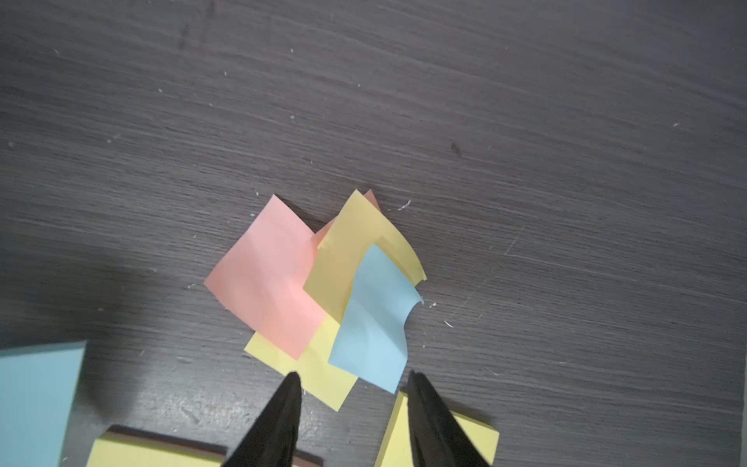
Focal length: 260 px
If the pink page at (255, 281) had been mistakenly moved to exactly where the blue page at (369, 349) is, which way would it need to go back in the image, right or left?
a: right
b: left
b
Trimming the image upward from its lower edge, which of the blue page at (369, 349) or the yellow paper page at (362, 227) is the first to be trimmed off?
a: the yellow paper page
b: the blue page
b
If you stood behind the lens, would the pink page at (255, 281) be on your right compared to the blue page at (369, 349)?
a: no
b: yes
a
